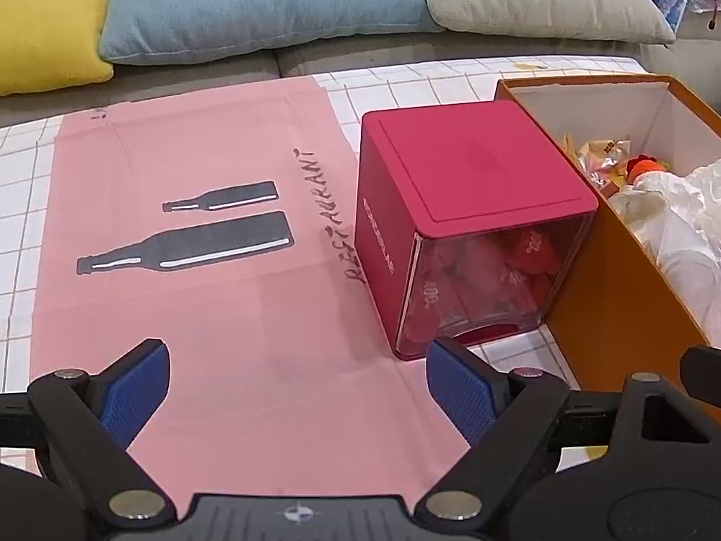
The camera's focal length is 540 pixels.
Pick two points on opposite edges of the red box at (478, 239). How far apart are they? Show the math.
Actual size ≈ 16.0 cm
Edge pixels: (465, 103), (488, 340)
Apparent size = √((488 - 465)² + (340 - 103)²) = 238 px
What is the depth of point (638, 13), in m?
0.657
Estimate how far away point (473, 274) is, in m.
0.299
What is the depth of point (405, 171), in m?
0.298
